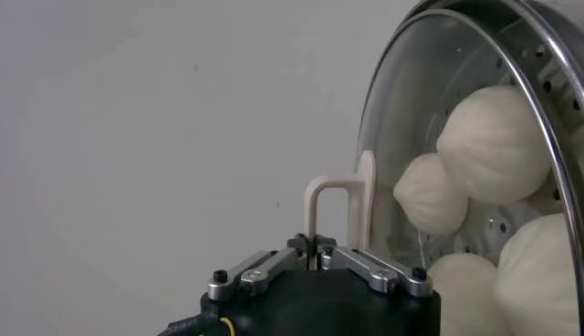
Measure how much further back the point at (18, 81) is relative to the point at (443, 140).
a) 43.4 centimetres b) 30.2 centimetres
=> b)
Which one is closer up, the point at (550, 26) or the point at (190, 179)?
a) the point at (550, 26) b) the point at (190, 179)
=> a)
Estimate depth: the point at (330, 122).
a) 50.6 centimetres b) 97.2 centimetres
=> a)
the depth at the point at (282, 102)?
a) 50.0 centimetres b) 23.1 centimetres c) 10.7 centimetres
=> a)
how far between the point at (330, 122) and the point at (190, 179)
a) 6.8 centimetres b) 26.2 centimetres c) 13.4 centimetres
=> b)
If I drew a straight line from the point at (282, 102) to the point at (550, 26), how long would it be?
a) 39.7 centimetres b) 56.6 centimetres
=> a)
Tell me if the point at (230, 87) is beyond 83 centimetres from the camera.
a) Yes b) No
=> b)
